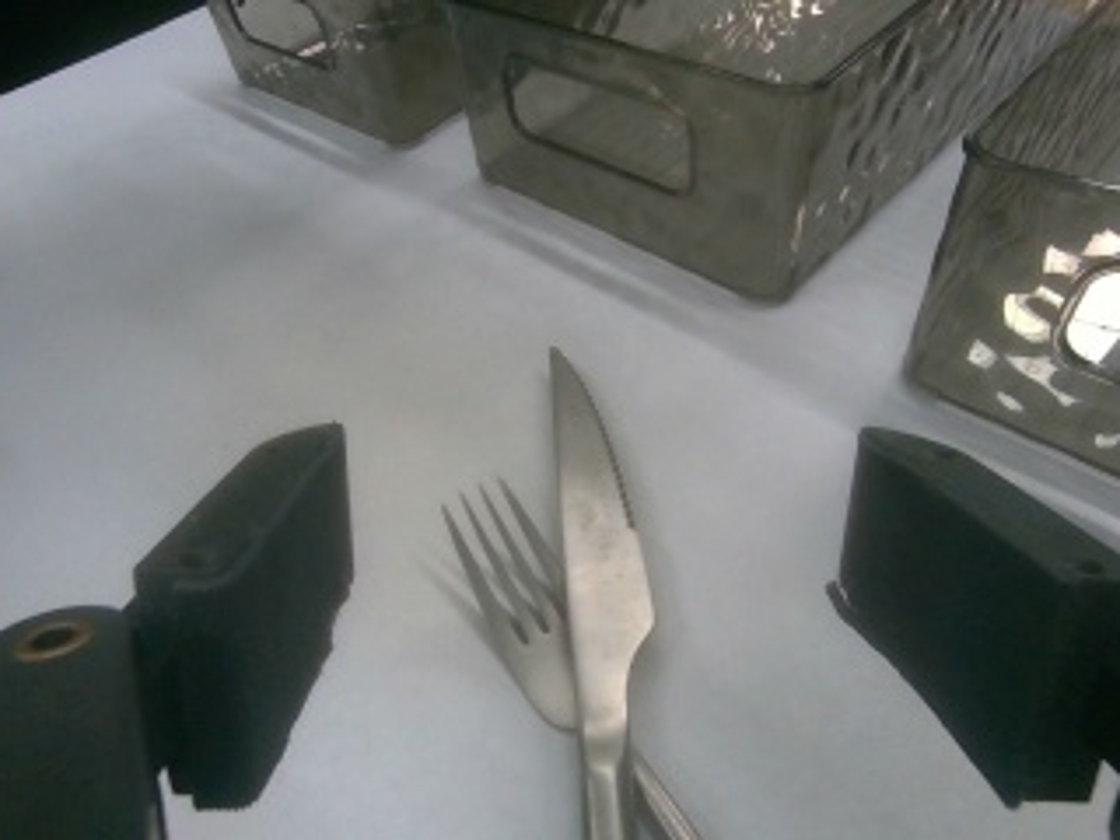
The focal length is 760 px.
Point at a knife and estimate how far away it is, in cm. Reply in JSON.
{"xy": [607, 593], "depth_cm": 18.2}
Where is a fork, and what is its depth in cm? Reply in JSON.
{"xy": [519, 603], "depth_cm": 19.3}
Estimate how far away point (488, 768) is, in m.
0.17
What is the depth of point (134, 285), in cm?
31.2
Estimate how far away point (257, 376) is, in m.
0.27
